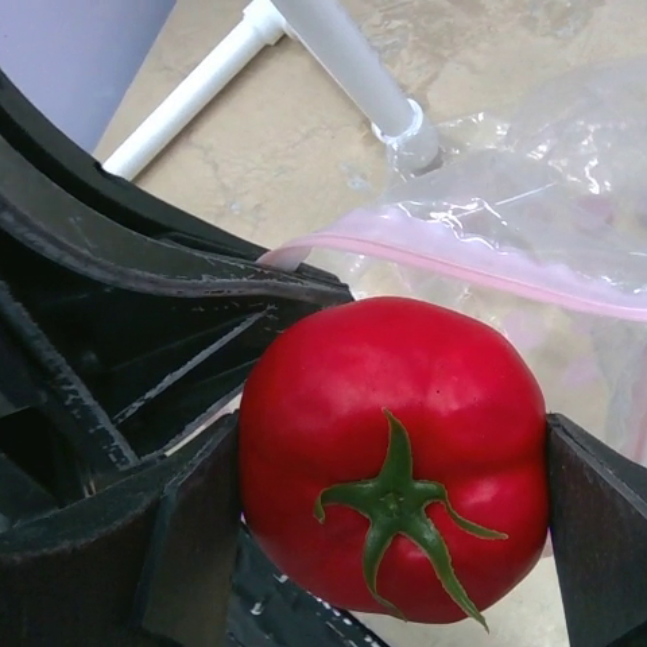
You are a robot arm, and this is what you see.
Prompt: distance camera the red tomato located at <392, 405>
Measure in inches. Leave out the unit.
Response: 4.8

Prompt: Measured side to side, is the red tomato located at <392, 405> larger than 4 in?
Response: no

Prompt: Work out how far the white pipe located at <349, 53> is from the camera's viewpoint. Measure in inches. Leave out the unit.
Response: 11.9

